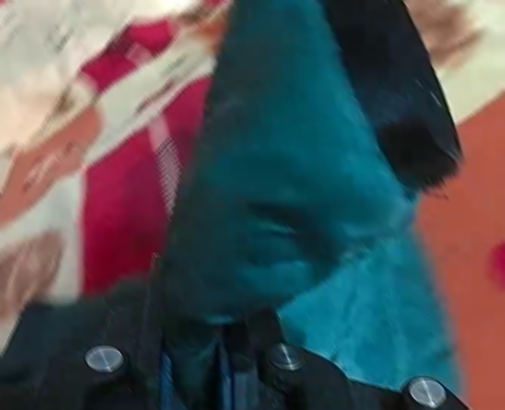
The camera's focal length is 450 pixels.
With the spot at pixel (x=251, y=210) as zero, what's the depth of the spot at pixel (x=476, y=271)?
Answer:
5.5 in
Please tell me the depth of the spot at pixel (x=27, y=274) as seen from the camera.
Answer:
19.7 in
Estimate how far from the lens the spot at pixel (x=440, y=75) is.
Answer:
12.8 in
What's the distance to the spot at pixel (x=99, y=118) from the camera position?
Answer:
30.6 in
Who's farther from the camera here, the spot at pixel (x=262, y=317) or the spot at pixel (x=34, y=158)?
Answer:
the spot at pixel (x=34, y=158)
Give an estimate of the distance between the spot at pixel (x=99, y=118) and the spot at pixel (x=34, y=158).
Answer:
6.8 in
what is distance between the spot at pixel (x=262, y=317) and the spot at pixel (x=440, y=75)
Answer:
11.7 in
